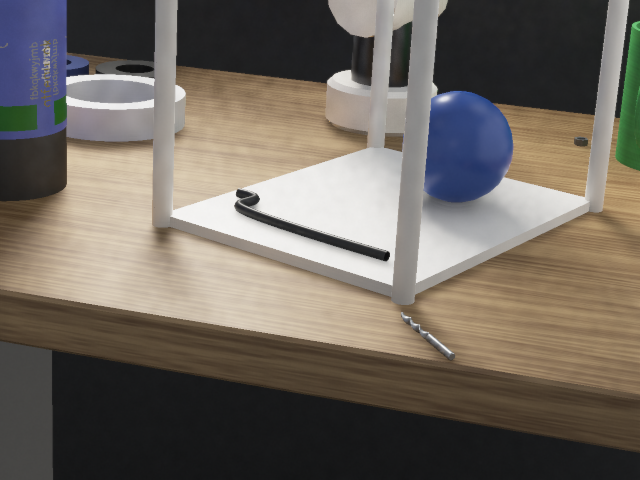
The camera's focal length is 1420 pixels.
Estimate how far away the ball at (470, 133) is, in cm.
88.9
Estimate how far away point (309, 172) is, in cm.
95.7
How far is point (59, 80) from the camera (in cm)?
88.5
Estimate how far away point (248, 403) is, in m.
1.596
